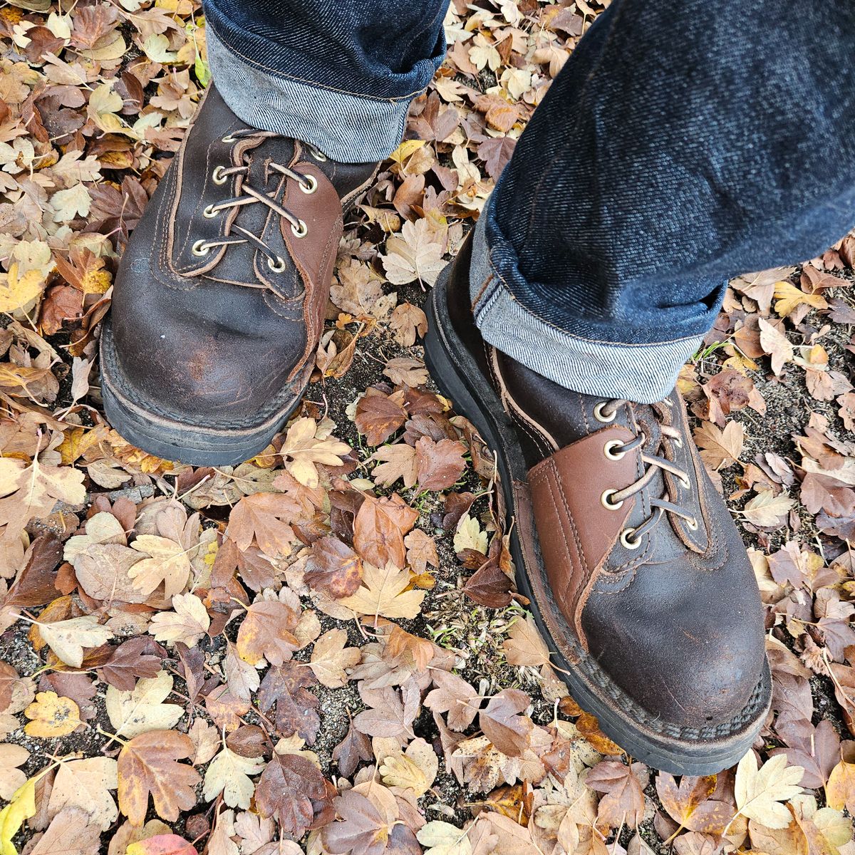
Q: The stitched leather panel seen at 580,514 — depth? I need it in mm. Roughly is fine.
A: 432 mm
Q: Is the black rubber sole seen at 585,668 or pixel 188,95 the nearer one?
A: The black rubber sole seen at 585,668
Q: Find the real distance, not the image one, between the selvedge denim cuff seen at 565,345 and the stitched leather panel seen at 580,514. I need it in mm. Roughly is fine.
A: 84 mm
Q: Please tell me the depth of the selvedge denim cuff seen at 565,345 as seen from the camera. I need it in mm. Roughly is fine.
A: 406 mm
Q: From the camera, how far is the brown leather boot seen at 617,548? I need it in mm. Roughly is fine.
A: 425 mm
